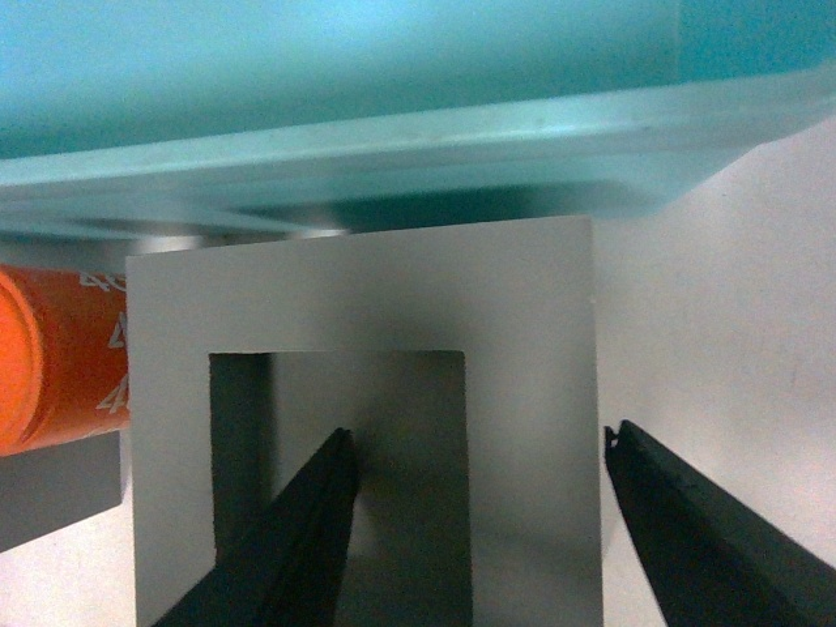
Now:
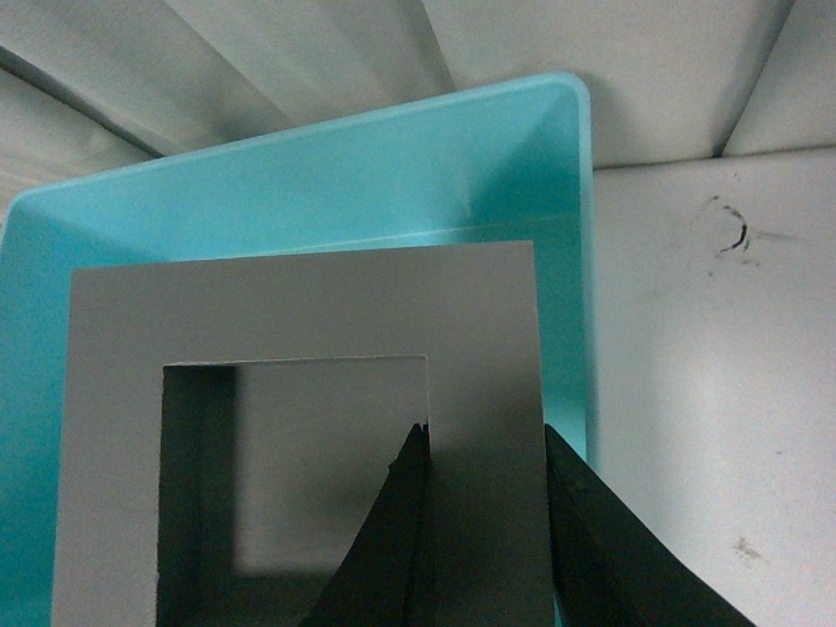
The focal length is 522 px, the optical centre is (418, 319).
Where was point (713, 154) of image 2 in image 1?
out of view
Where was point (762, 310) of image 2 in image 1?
out of view
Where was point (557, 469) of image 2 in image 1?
on the gripper
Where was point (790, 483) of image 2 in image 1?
out of view
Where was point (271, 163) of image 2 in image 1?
out of view
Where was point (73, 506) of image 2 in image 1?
moved
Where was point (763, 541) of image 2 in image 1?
out of view
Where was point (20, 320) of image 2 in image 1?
out of view
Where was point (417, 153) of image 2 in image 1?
out of view
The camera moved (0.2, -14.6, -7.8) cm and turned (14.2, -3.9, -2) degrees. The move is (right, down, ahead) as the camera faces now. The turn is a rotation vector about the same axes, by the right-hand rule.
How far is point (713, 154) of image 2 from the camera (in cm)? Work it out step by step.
In image 1: out of view, so can't triangulate
Depth ≈ 26.0 cm
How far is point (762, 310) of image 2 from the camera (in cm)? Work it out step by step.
In image 1: out of view, so can't triangulate
Depth ≈ 23.5 cm
